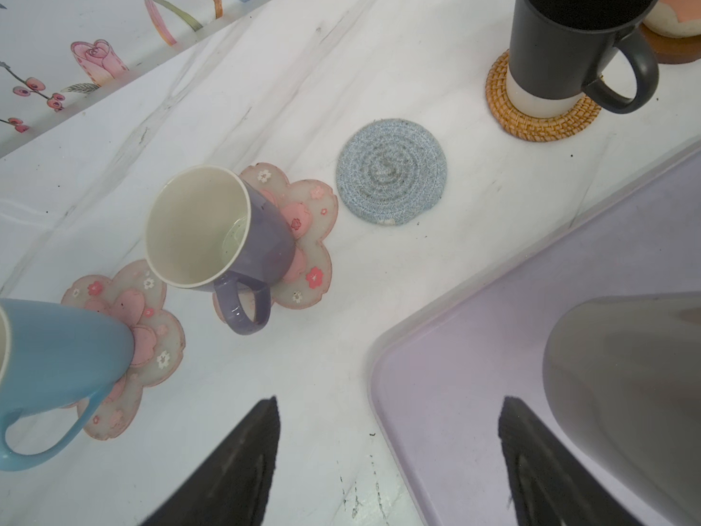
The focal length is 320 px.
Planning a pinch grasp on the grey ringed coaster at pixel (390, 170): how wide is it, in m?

Approximately 0.108 m

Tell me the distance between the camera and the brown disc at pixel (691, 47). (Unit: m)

Approximately 0.291 m

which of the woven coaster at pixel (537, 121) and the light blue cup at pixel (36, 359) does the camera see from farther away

The woven coaster

